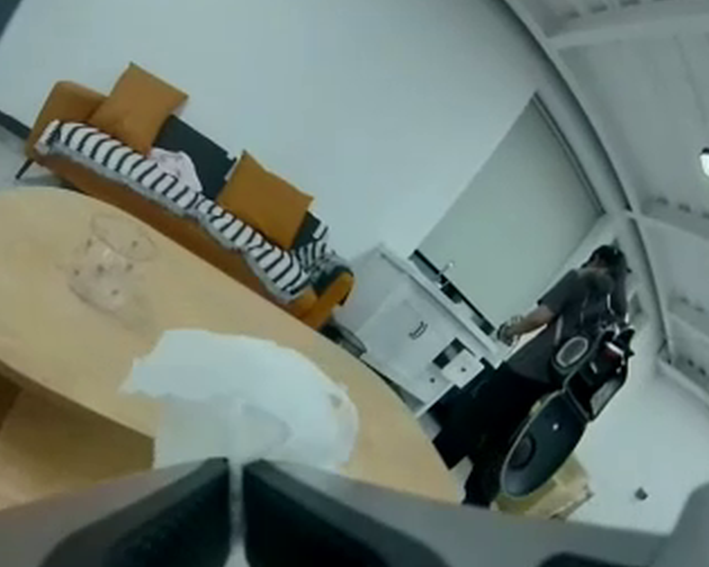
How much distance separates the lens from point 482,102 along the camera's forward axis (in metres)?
2.355

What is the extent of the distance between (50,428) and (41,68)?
7.680 feet

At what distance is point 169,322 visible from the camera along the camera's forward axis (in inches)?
15.67

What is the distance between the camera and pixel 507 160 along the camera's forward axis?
2.749 meters

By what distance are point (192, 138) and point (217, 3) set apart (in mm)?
836

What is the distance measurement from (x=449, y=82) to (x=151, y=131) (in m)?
1.925

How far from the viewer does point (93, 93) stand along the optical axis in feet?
3.969

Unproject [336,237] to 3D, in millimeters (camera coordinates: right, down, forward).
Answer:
(-115, -314, 2345)

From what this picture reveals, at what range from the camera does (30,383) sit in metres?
0.177

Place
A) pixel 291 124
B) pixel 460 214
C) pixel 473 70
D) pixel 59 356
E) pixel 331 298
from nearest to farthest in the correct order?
1. pixel 59 356
2. pixel 331 298
3. pixel 291 124
4. pixel 473 70
5. pixel 460 214

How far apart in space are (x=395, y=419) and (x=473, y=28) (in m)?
2.581

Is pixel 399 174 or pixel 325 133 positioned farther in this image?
pixel 399 174

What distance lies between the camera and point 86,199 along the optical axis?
489 millimetres

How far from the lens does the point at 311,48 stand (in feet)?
6.056

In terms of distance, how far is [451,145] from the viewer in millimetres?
2391

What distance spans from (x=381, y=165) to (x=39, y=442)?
2309 mm

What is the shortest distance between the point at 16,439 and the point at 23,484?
4.7cm

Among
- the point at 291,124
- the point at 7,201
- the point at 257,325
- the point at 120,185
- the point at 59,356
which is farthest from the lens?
the point at 291,124

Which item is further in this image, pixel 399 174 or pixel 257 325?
pixel 399 174

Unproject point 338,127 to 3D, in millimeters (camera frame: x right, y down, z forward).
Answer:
(-60, -979, 2080)

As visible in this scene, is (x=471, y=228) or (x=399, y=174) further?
(x=471, y=228)

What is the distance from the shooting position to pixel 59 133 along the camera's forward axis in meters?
1.011

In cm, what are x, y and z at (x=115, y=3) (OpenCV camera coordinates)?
(-122.0, -168.8, 131.9)
